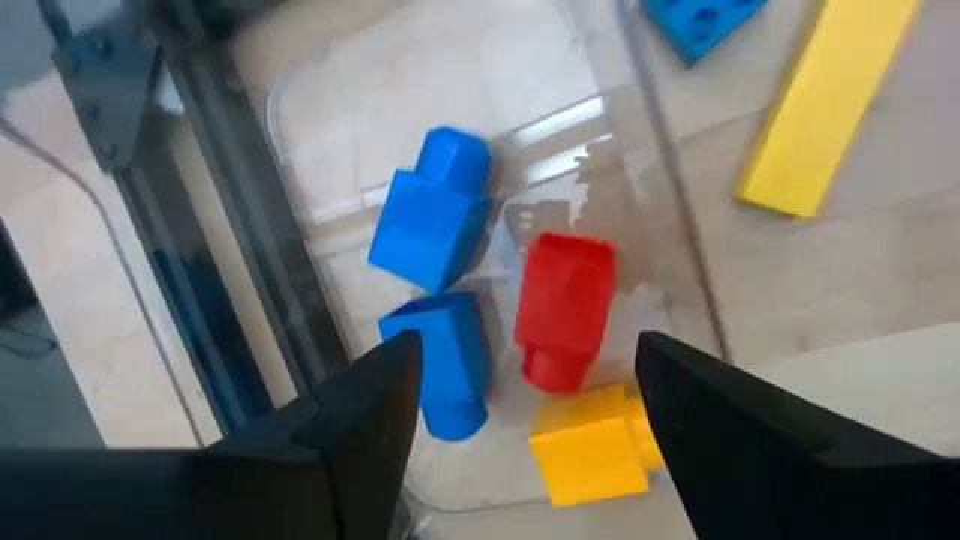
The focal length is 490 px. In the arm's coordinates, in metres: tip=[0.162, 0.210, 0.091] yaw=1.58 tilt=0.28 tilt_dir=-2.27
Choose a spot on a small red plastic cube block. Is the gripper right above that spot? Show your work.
Small red plastic cube block: at (572, 261)
Going straight down, the gripper lands at: (553, 299)
Offset right in the picture ≈ 0.006 m
Offset up in the picture ≈ 0.014 m
Picture right, in the arm's axes = (cos(yaw), sin(yaw)) = (cos(1.58), sin(1.58)) = (-0.009, 1.000)
Picture up, in the arm's axes = (-sin(yaw), cos(yaw)) = (-1.000, -0.009)
Move = offset right × picture right + offset up × picture up = 0.006 × (-0.009, 1.000) + 0.014 × (-1.000, -0.009) = (-0.014, 0.006) m
Goal = tip + move = (0.162, 0.210) + (-0.014, 0.006) = (0.148, 0.216) m
Length of the move = √((-0.014)² + 0.006²) = 0.015 m
Lined up (within 0.02 m)? 0.015 < 0.02, so yes
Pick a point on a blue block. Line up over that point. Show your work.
Blue block: at (441, 315)
Going straight down, the gripper lands at: (553, 299)
Offset right in the picture ≈ -0.043 m
Offset up in the picture ≈ -0.010 m
Picture right, in the arm's axes = (cos(yaw), sin(yaw)) = (cos(1.58), sin(1.58)) = (-0.009, 1.000)
Picture up, in the arm's axes = (-sin(yaw), cos(yaw)) = (-1.000, -0.009)
Move = offset right × picture right + offset up × picture up = -0.043 × (-0.009, 1.000) + (-0.010) × (-1.000, -0.009) = (0.010, -0.043) m
Goal = tip + move = (0.162, 0.210) + (0.010, -0.043) = (0.172, 0.167) m
Length of the move = √(0.010² + (-0.043)²) = 0.044 m
Lined up before moving (within 0.02 m)? 0.044 ≥ 0.02, so no
